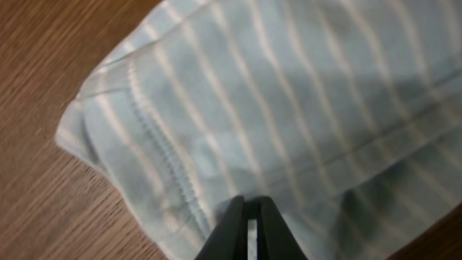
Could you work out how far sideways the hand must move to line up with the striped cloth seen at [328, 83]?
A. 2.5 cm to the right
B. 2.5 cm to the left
A
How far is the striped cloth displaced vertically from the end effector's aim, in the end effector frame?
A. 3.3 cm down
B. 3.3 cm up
B
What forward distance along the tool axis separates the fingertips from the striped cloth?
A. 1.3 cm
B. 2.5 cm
B
